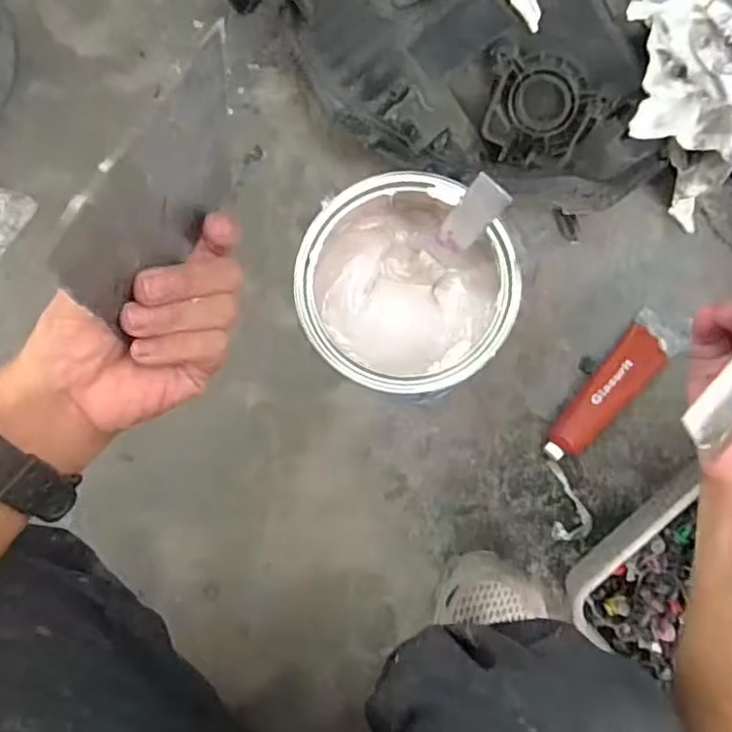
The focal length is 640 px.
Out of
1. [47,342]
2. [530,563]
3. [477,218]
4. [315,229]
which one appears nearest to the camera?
[47,342]

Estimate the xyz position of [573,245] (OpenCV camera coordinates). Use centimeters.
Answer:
(21.6, -12.5, 66.0)

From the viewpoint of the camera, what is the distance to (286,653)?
0.629 meters

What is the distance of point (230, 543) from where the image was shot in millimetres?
661

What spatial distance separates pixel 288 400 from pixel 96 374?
0.372 meters

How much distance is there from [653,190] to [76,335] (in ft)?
1.916

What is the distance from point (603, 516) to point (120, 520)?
48.6cm

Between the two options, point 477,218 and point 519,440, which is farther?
point 519,440

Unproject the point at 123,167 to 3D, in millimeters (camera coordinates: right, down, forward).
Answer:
(-97, -79, 250)

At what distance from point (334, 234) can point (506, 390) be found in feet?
0.799

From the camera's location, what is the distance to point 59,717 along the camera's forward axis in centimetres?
34.7

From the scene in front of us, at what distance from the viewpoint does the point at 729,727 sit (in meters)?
0.316

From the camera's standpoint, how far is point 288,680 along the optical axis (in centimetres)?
62.2

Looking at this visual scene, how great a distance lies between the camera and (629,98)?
1.714ft

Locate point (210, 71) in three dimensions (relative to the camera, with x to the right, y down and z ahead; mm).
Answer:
(-72, -137, 289)

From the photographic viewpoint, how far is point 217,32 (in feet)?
0.919

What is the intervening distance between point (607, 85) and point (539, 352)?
0.251 meters

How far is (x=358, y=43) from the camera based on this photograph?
586 mm

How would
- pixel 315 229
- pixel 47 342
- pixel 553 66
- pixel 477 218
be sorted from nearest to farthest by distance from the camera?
pixel 47 342, pixel 477 218, pixel 315 229, pixel 553 66

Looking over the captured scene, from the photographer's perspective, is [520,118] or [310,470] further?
[310,470]

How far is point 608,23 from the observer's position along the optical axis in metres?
0.510

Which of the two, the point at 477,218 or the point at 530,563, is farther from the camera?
the point at 530,563

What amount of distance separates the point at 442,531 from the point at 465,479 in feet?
0.187
